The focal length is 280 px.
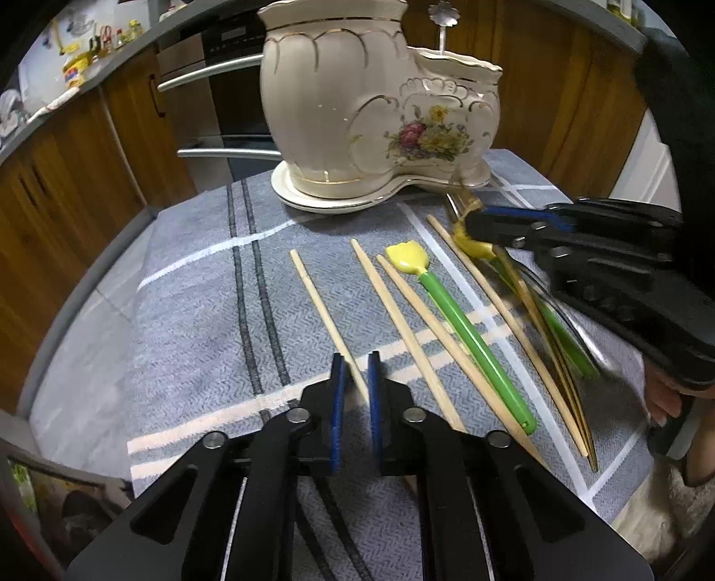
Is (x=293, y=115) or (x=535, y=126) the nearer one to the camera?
(x=293, y=115)

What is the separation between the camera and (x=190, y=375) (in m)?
0.122

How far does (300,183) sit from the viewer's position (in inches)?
6.86

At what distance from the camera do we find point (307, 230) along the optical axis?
186mm

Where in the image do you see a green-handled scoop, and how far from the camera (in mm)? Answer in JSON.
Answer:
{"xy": [460, 322], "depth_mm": 142}

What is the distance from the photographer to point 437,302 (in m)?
0.153

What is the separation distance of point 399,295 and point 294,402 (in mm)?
82

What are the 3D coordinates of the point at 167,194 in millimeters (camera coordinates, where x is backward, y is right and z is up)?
(-813, -725, 383)

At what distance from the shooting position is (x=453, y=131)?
0.494 ft

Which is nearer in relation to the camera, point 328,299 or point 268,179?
point 328,299

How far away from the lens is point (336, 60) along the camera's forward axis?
3.77 inches

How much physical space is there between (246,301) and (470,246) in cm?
14.4

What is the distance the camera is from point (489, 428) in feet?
0.361

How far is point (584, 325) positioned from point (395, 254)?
0.471 feet

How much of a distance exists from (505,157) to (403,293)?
26.5 cm

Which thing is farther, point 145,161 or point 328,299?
point 145,161

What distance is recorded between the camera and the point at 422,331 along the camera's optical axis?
142 millimetres

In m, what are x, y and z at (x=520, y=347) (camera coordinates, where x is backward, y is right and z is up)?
(-0.135, 0.092, -0.030)
